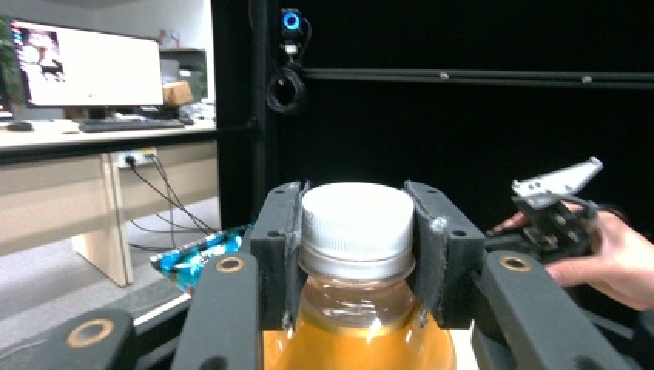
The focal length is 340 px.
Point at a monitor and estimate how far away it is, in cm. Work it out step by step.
Pixel: (87, 68)
Opposite edges: (87, 30), (87, 107)
Size in the image = 107 − 30 = 77 px
True size ≈ 35.2 cm
Distance = focal length × true size ÷ size in the image = 340 × 35.2 ÷ 77 = 155.4 cm
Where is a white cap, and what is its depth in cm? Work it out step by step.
Pixel: (357, 215)
Opposite edges: (303, 229), (411, 232)
Size in the image = √((411 − 303)² + (232 − 229)²) = 108 px
True size ≈ 2.7 cm
Distance = focal length × true size ÷ size in the image = 340 × 2.7 ÷ 108 = 8.5 cm
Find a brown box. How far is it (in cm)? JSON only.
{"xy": [178, 96], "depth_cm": 193.8}
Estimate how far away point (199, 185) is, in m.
1.80
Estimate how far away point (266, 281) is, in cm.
7.7
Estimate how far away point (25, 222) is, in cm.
124.2
